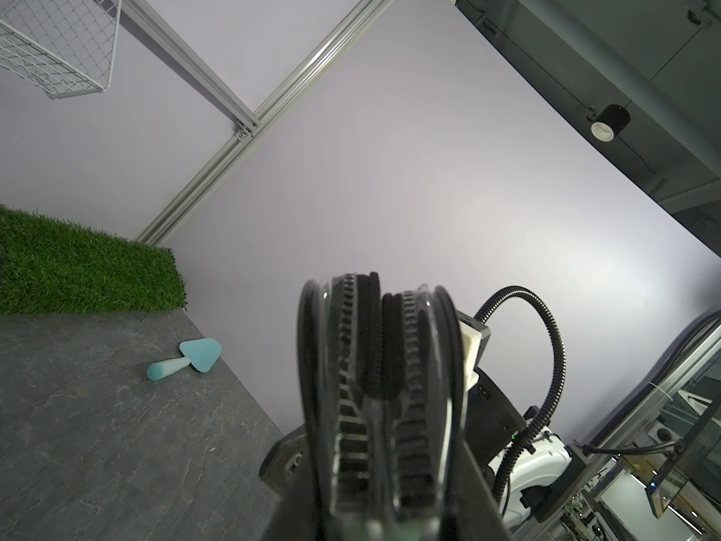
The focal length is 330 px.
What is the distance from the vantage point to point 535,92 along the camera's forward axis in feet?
2.410

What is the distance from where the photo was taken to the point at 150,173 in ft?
2.332

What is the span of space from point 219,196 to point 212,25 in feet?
1.155

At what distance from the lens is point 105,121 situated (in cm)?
57.0

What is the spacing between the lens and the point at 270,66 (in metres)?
0.734

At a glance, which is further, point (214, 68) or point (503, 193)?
point (503, 193)

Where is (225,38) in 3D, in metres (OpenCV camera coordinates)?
(-0.246, -0.398, 0.610)

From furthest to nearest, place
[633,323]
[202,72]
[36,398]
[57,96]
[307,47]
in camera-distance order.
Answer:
1. [307,47]
2. [633,323]
3. [202,72]
4. [36,398]
5. [57,96]

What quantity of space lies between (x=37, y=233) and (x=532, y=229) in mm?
896

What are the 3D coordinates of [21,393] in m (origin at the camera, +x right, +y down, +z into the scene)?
(-0.392, 0.133, 0.410)

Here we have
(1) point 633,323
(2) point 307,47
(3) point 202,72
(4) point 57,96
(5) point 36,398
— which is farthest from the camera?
(2) point 307,47

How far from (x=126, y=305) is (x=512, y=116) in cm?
86.9

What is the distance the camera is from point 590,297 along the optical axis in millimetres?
692

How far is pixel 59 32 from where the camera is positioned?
437mm

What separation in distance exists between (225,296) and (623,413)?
89.0 centimetres

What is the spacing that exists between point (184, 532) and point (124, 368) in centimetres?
24.6

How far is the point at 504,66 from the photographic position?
2.460ft

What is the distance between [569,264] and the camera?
0.701m

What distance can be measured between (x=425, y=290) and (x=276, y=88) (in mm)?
859

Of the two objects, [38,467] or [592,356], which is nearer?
[38,467]

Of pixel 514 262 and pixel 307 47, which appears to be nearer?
pixel 514 262

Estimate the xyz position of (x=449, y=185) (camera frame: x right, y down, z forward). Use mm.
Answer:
(206, -183, 751)

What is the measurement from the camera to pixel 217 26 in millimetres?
582
